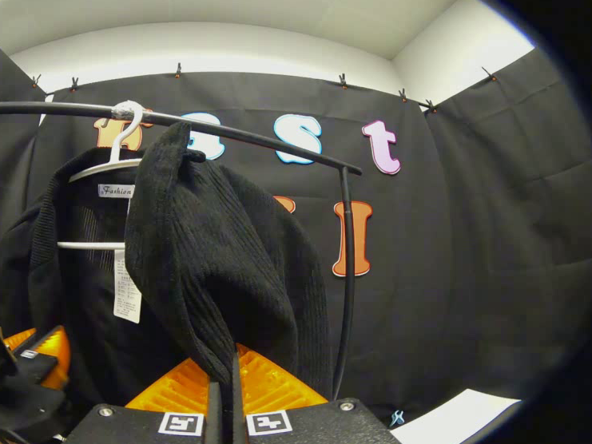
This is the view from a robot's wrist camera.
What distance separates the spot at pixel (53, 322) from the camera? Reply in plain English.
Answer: About 159 millimetres.
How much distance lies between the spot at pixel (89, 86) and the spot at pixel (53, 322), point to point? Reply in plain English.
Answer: Approximately 1314 millimetres.
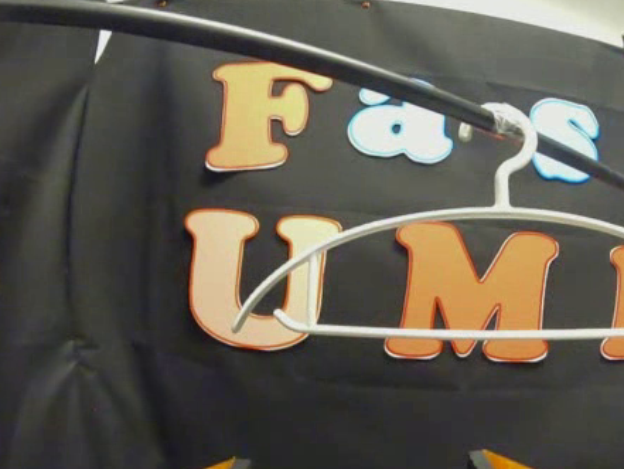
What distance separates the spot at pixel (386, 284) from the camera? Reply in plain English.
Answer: About 915 millimetres.
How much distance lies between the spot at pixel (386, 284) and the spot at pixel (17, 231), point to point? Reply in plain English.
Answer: Approximately 776 millimetres.
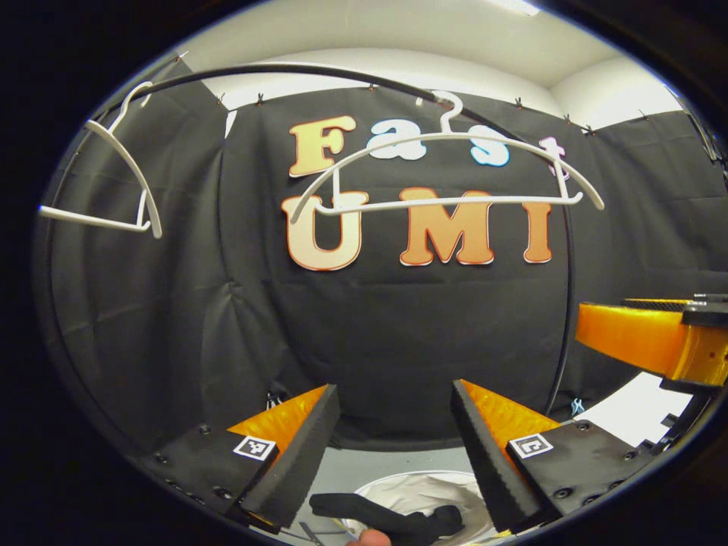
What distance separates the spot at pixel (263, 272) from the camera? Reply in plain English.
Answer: About 927 millimetres.
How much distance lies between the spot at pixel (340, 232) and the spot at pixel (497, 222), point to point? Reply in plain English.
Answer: Approximately 609 millimetres.
